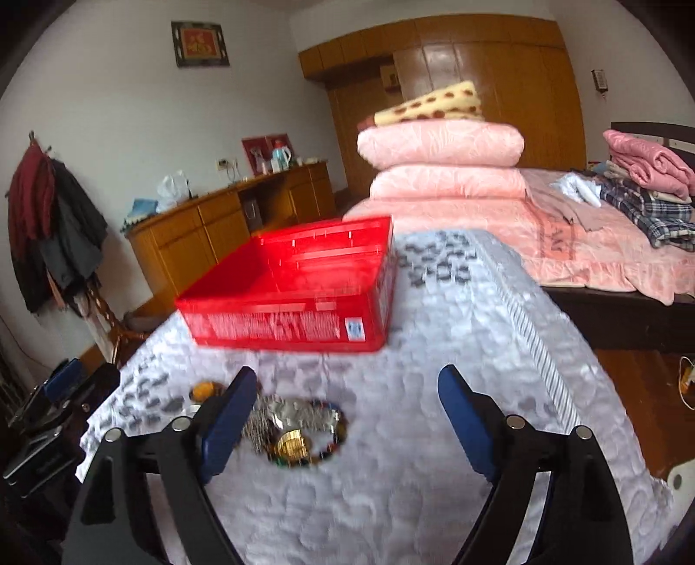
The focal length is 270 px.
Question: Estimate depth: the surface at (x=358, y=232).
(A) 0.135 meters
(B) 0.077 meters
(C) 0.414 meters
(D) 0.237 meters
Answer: (C) 0.414 meters

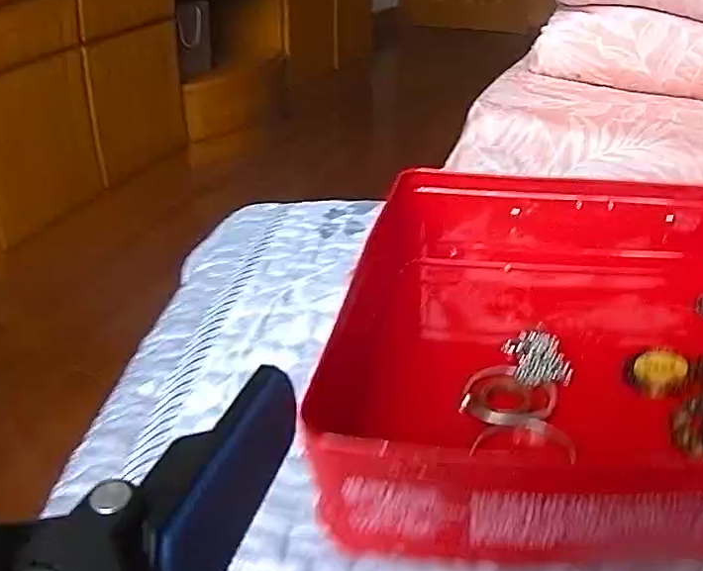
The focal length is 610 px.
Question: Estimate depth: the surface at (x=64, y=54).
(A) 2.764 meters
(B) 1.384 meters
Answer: (B) 1.384 meters

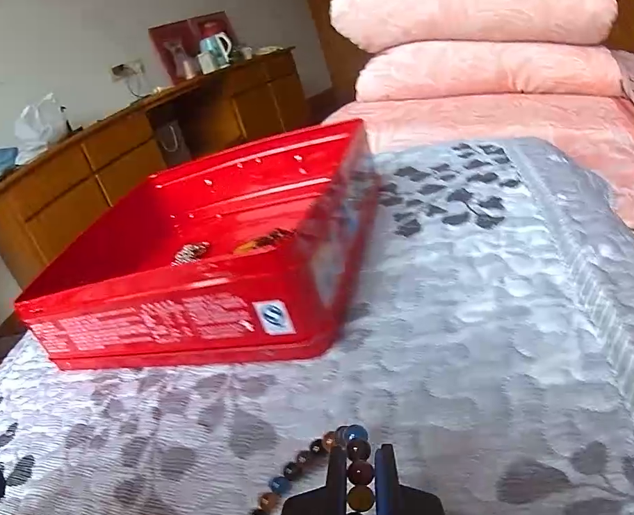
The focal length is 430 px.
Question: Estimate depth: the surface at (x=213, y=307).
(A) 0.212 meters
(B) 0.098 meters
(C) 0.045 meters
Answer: (A) 0.212 meters

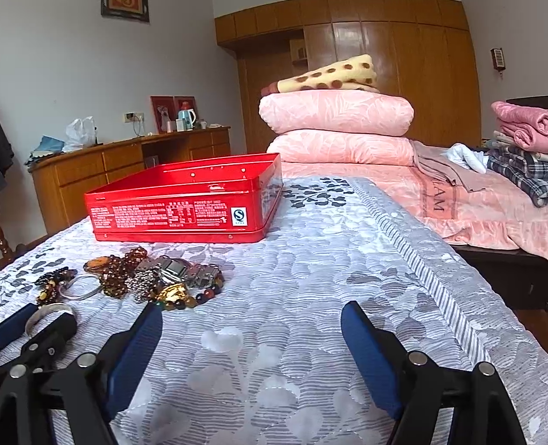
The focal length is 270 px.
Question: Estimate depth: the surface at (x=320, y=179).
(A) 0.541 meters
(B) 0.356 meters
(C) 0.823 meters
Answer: (A) 0.541 meters

